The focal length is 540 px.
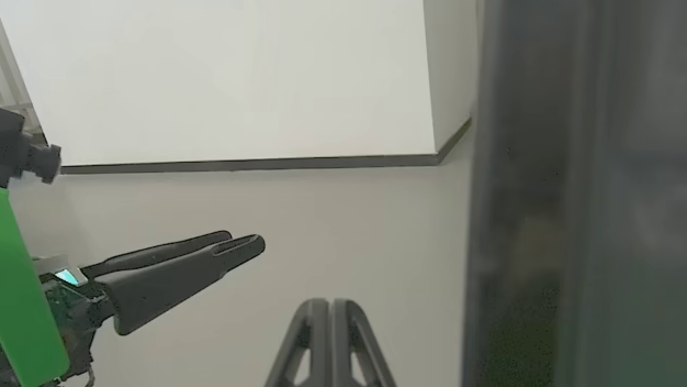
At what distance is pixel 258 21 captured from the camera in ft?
5.238

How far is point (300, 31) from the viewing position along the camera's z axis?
1.587 m

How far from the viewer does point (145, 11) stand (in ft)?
5.363

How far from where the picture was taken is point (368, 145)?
1.517m

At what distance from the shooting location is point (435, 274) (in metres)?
1.020

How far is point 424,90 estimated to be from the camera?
1.421 metres

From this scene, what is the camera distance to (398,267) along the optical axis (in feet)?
3.438

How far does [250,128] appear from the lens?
164.0 centimetres
